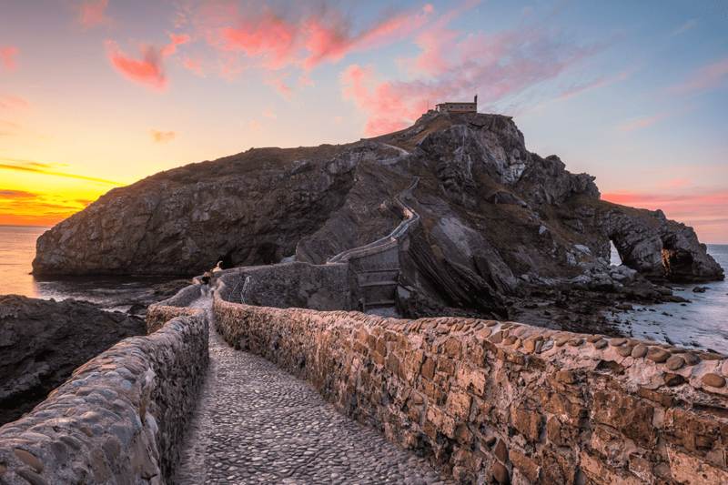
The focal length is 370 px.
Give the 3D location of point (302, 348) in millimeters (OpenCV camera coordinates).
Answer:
(-1503, 2583, 8938)

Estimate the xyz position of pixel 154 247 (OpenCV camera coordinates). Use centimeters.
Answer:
(-4130, 108, 7194)

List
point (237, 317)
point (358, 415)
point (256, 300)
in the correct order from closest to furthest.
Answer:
point (358, 415) < point (237, 317) < point (256, 300)

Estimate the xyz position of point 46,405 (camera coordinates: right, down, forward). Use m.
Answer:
(-2.39, 1.23, 2.76)

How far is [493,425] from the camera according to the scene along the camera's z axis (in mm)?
4023

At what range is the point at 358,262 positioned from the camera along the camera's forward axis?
3381 cm

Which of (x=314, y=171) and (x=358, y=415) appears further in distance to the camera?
(x=314, y=171)

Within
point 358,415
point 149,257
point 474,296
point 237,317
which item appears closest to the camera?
point 358,415

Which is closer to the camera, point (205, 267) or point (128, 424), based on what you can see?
point (128, 424)

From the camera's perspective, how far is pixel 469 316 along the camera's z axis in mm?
35094

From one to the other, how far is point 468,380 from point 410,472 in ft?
5.19

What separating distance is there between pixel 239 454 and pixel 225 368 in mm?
5253

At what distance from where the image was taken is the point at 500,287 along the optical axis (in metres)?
43.5

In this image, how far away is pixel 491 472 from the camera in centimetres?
401

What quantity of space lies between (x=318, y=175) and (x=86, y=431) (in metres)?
76.5

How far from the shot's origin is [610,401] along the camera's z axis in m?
2.97

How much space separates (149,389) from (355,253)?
1186 inches

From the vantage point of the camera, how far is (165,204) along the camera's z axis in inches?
2879

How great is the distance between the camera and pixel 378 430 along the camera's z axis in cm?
596

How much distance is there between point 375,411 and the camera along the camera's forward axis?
6.05 m

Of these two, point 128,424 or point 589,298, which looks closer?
point 128,424

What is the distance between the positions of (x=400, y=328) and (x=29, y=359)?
15.1 metres

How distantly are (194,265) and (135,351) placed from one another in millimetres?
76639
